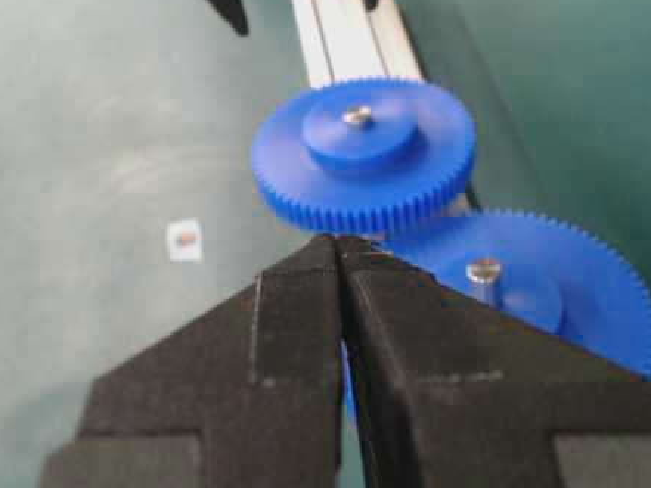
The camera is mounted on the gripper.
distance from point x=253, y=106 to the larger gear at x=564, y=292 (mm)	271
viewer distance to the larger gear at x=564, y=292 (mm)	382
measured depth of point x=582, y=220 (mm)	479
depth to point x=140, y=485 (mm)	78
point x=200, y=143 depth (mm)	572
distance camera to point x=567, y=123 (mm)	535
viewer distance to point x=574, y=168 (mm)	507
